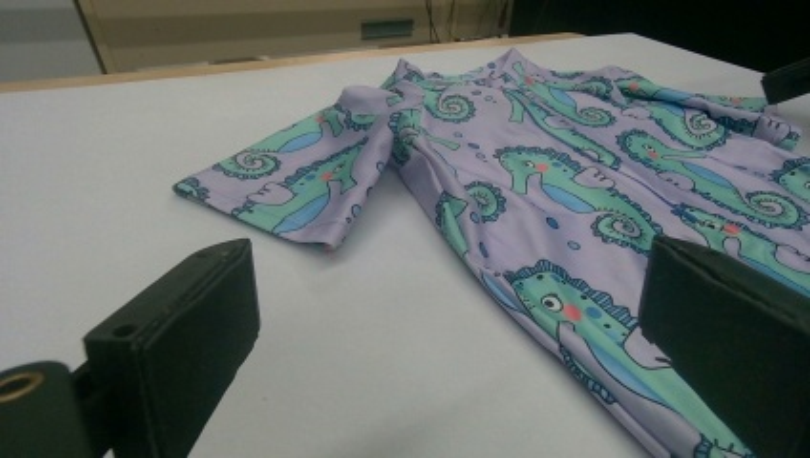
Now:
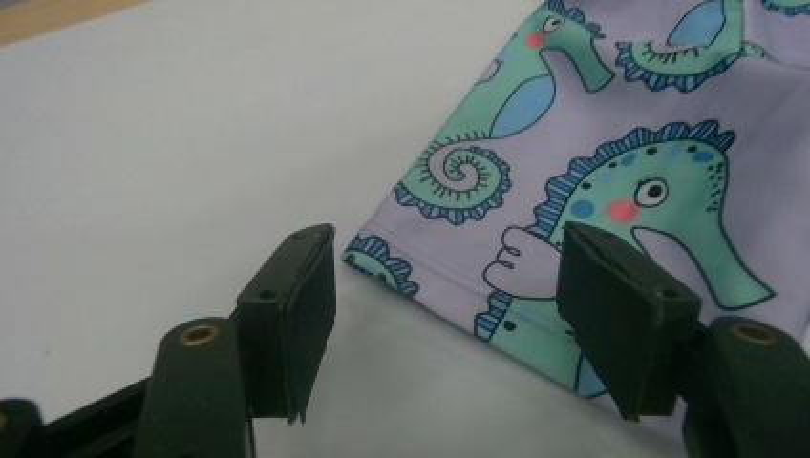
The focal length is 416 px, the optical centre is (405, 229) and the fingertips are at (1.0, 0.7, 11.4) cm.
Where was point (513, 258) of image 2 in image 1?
[266, 192]
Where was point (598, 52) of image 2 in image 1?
[339, 118]
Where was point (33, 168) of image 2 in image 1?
out of view
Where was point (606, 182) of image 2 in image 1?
[326, 167]
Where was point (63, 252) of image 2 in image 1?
out of view
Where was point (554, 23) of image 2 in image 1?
[328, 110]
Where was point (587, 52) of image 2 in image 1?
[335, 120]
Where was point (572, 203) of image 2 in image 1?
[306, 176]
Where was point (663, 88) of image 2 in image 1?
[359, 130]
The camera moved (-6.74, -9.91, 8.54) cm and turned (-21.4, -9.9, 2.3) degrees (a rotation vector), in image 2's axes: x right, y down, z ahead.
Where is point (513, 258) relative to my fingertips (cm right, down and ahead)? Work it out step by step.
Match in image 1: (266, 192)
Lens distortion: small
Corrected for the turn = (266, 192) rotated by (21.4, 9.9, -2.3) degrees = (328, 32)
Parallax in y = 32 − 258 = -226 px
Pixels from centre = 32 − 229 = -197 px
Depth = (focal length × move down − pixels from centre × move ahead) / parallax = (416 × (-9.91) − (-197) × 8.54) / (-226) = (-4122.56 − (-1682.38)) / (-226) = -2440.18 / (-226) = 10.8 cm
Right of the camera = (x − centre x) × depth / focal length = (513 − 405) × 10.8 / 416 = 2.8 cm
Down from the camera = (y − centre y) × depth / focal length = (258 − 229) × 10.8 / 416 = 0.8 cm
From the fingertips = (right, down, depth) − fingertips = (2.8, 0.8, 10.8) − (1.0, 0.7, 11.4) = (1.8, 0.1, -0.6) cm
Between the fingers? yes
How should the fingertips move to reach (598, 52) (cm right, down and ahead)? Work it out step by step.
Match in image 1: (339, 118)
Lens distortion: small
Corrected for the turn = (339, 118) rotated by (21.4, 9.9, -2.3) degrees = (398, -72)
Parallax in x = 398 − 598 = -200 px
Pixels from centre = 398 − 405 = -7 px
Depth = (focal length × move right − pixels from centre × move ahead) / parallax = (416 × (-6.74) − (-7) × 8.54) / (-200) = (-2803.84 − (-59.78)) / (-200) = -2744.06 / (-200) = 13.7 cm
Right of the camera = (x − centre x) × depth / focal length = (598 − 405) × 13.7 / 416 = 6.4 cm
Down from the camera = (y − centre y) × depth / focal length = (52 − 229) × 13.7 / 416 = -5.8 cm
From the fingertips = (right, down, depth) − fingertips = (6.4, -5.8, 13.7) − (1.0, 0.7, 11.4) = (5.4, -6.5, 2.3) cm
Between the fingers? no
